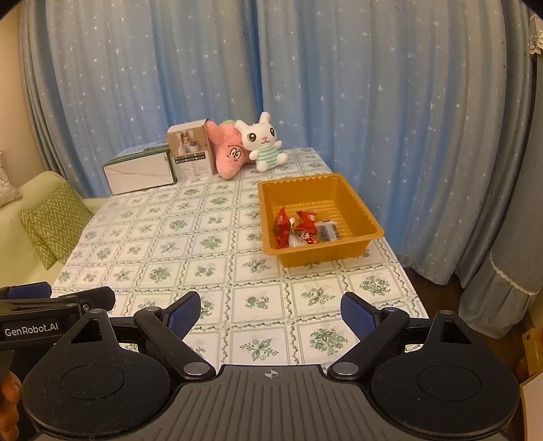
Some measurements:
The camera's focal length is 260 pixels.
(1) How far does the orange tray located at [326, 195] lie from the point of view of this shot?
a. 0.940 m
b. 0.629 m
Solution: b
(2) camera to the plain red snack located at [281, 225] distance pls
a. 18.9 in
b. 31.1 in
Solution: a
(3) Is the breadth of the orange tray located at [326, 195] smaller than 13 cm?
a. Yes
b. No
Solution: b
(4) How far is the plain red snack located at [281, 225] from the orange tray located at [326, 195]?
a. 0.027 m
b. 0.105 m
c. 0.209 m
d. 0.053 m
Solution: c
